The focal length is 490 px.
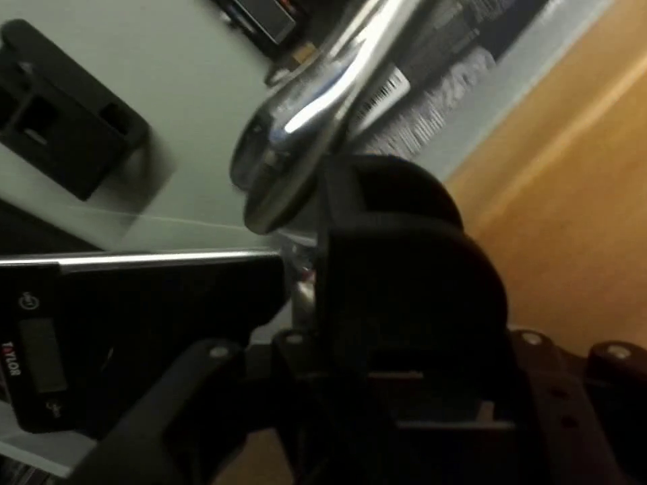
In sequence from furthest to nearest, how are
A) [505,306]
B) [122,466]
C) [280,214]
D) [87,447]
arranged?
[87,447]
[280,214]
[505,306]
[122,466]

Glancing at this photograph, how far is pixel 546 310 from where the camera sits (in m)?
0.184

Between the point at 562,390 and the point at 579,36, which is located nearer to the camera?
the point at 562,390

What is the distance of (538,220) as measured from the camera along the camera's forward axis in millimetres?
166

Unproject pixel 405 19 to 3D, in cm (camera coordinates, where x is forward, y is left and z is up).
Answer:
(23.3, -3.8, 10.3)

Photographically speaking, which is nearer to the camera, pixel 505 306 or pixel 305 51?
pixel 505 306

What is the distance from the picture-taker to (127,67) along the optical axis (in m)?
0.271

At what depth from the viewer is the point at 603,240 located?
0.562 ft

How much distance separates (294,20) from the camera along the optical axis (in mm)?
255

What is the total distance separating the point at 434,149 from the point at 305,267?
11.1cm

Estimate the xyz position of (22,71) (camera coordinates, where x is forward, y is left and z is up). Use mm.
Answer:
(237, 149, 85)

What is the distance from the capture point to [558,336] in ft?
0.626

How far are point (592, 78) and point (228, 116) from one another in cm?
19.2

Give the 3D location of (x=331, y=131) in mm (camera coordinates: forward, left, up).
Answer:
(250, -4, 56)

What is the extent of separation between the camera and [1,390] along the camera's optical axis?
356mm

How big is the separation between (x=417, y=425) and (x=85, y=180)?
0.223 m

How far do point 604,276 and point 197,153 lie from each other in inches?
8.77

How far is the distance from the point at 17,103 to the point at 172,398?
0.712ft

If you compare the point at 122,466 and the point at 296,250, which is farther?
the point at 296,250

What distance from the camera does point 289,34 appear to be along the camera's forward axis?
10.21 inches

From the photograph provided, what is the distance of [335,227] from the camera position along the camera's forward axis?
0.372ft

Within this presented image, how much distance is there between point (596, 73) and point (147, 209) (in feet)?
0.838

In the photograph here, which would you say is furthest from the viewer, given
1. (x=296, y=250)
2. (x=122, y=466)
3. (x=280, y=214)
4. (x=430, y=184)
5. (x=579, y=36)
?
(x=296, y=250)
